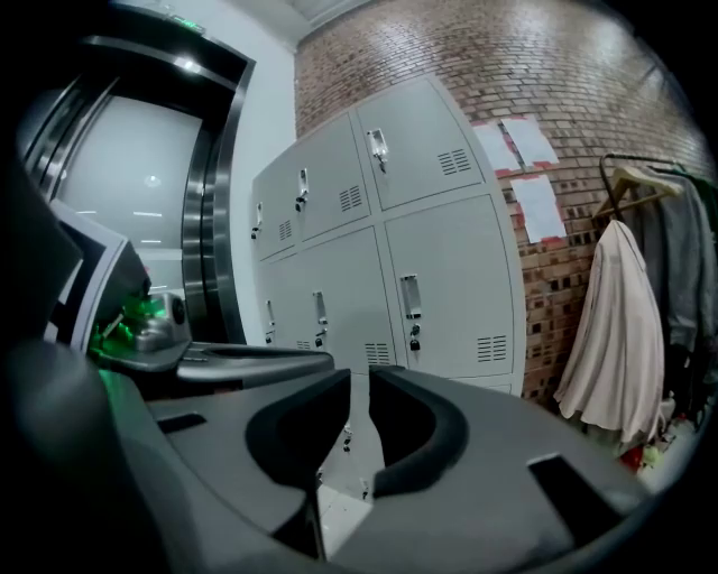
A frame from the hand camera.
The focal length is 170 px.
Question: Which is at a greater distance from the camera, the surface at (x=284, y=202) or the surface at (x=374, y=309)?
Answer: surface at (x=284, y=202)

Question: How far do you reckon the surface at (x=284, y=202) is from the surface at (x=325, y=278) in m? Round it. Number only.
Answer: 0.36

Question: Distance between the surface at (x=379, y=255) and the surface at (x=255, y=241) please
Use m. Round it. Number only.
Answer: 0.61

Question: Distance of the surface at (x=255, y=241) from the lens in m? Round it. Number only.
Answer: 0.70

